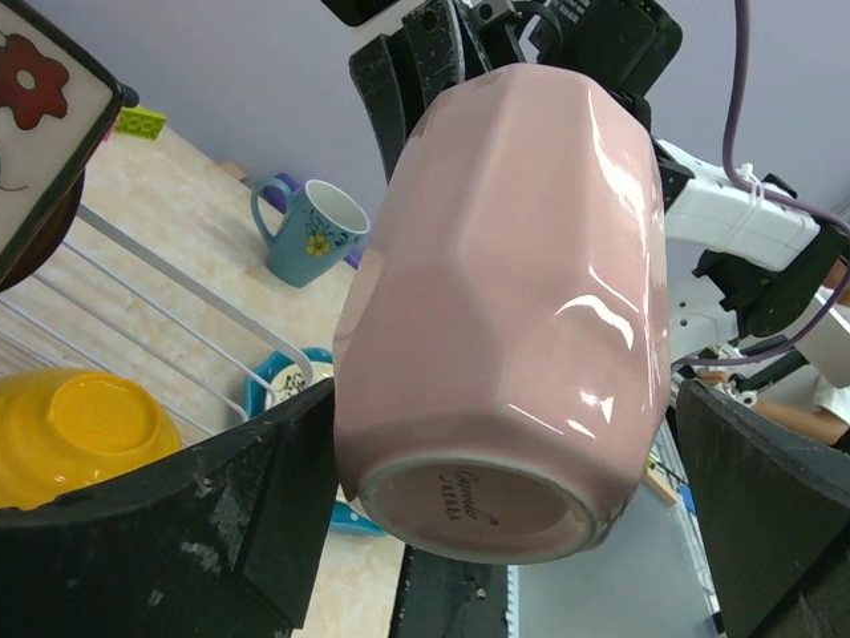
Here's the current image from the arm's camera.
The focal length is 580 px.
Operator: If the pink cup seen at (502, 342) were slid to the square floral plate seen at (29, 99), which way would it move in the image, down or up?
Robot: up
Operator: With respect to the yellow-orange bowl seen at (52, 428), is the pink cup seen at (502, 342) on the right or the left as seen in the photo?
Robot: right
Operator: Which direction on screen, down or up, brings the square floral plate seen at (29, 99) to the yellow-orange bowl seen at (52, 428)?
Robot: down
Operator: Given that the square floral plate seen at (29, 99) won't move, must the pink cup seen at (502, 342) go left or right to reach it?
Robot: left
